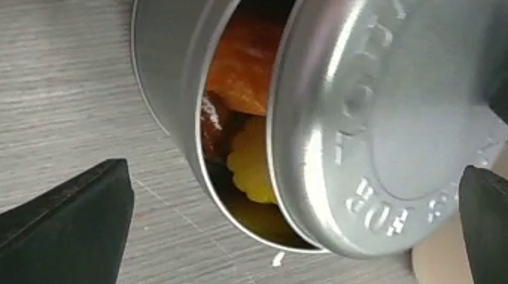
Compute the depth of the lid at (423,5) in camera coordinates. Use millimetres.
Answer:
Somewhere near 169 millimeters.
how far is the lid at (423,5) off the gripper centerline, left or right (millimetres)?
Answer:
Roughly 37 millimeters to the right for the lid at (423,5).
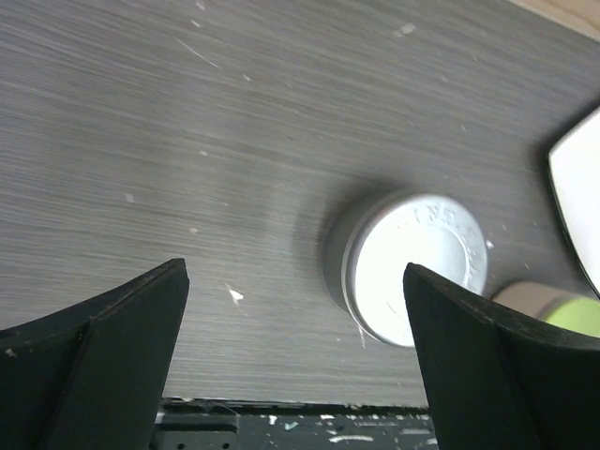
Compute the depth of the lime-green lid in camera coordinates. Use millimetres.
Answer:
Somewhere near 351 millimeters.
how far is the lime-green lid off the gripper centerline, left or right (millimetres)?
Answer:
Roughly 271 millimeters to the right for the lime-green lid.
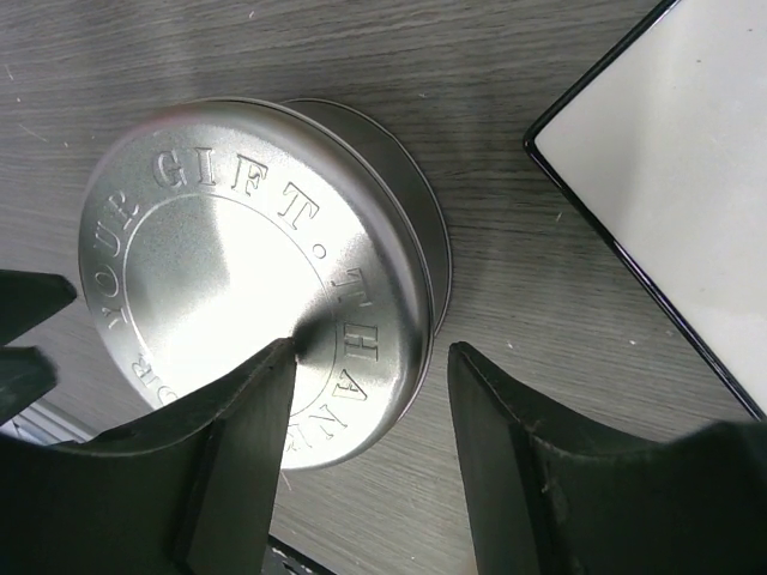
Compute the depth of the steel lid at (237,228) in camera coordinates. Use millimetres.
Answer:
Somewhere near 140 millimeters.
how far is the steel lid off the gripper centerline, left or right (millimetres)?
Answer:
Roughly 39 millimeters to the left for the steel lid.
